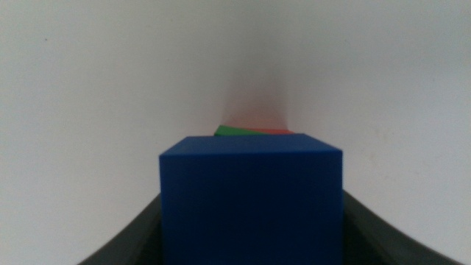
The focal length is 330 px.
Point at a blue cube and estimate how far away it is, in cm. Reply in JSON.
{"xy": [252, 206], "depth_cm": 9.5}
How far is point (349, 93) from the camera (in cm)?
23.5
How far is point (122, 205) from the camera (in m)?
0.247
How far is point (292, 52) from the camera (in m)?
0.235
